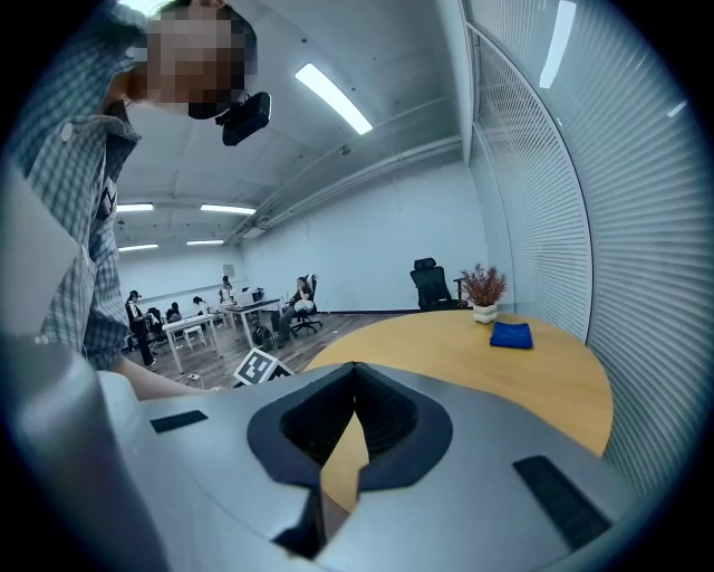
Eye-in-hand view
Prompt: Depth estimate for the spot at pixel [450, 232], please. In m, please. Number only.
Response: 2.447

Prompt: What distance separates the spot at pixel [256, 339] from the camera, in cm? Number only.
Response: 246.9

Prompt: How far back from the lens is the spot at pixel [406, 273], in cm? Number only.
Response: 295.3

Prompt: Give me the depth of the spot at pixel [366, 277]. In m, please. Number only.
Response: 3.401

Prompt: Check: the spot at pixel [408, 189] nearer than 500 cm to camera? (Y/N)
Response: Y

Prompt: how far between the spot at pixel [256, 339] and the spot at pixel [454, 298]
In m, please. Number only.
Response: 3.377

